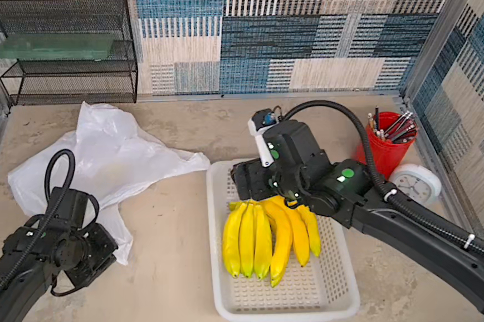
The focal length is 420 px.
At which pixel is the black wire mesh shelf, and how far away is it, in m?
(53, 41), 1.077 m
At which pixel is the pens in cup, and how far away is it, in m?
(405, 128), 0.965 m
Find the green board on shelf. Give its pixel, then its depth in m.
(87, 47), 1.089 m
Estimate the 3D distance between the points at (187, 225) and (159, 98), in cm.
44.7
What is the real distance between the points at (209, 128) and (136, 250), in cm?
39.2
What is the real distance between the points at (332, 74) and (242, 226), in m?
0.584
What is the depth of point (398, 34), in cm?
112.5
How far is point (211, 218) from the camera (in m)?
0.871
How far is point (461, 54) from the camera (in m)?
1.038
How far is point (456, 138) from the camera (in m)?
1.066
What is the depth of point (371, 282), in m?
0.888
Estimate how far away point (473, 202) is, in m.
1.009
